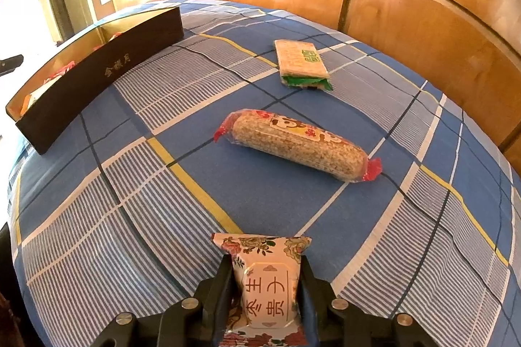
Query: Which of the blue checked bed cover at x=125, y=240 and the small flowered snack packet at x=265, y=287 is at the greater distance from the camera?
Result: The blue checked bed cover
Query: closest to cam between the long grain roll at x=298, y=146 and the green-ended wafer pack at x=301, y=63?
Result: The long grain roll
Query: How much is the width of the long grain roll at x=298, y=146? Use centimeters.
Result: 2.7 cm
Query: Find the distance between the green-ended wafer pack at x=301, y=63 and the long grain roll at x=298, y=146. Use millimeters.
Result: 121 mm
